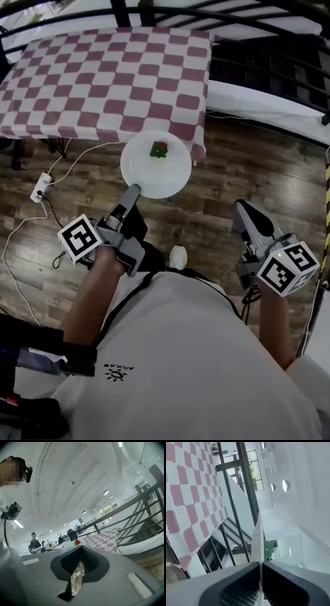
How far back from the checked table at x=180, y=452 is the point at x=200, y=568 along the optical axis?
approximately 44.3 inches

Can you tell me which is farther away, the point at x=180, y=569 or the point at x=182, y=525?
the point at x=180, y=569

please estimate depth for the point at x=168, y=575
approximately 40.9 inches

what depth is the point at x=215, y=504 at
approximately 31.0 inches

